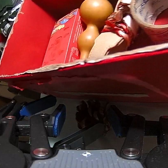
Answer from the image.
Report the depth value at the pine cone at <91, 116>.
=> 7.0 inches
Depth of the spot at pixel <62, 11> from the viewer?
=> 11.8 inches
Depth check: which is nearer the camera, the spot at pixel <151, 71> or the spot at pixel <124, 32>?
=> the spot at pixel <151, 71>
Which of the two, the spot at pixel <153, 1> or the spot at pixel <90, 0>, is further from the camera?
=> the spot at pixel <90, 0>
